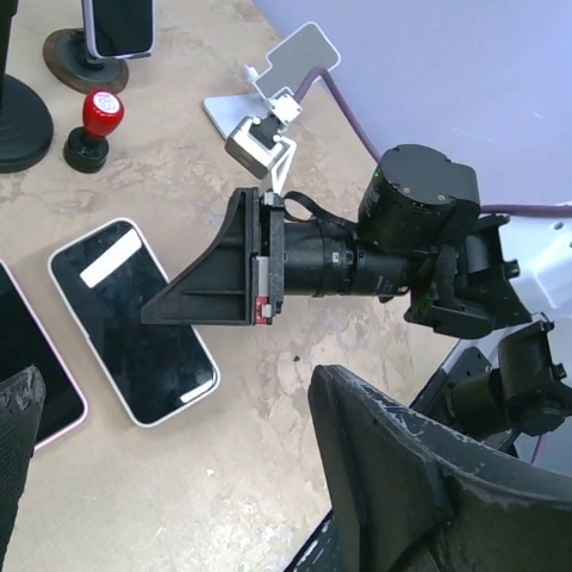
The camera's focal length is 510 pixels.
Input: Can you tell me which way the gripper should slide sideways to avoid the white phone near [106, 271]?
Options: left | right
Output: right
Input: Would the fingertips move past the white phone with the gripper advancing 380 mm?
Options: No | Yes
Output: Yes
